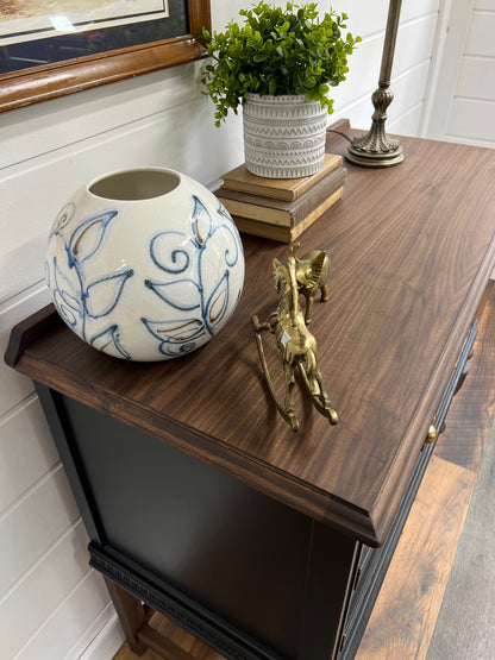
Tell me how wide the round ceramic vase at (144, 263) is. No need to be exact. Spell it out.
Two hundred eighteen millimetres.

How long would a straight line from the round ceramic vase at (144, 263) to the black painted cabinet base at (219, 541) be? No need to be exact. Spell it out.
Four hundred ten millimetres.

